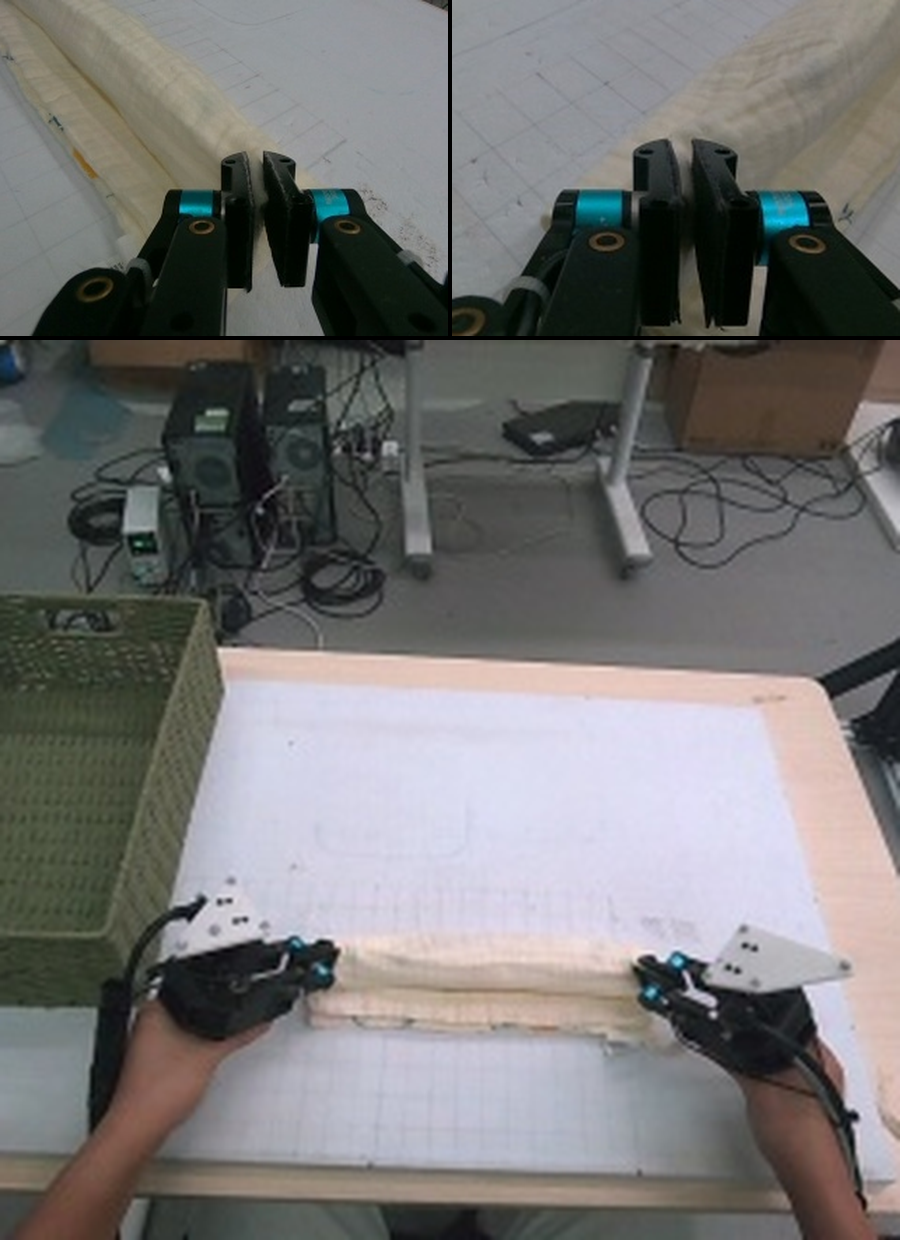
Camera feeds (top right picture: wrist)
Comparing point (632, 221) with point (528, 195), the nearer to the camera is point (632, 221).
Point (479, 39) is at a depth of nineteen centimetres.
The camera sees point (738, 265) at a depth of eight centimetres.
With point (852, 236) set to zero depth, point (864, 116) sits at four centimetres.
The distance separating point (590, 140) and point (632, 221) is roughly nine centimetres.
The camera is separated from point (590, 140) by seventeen centimetres.
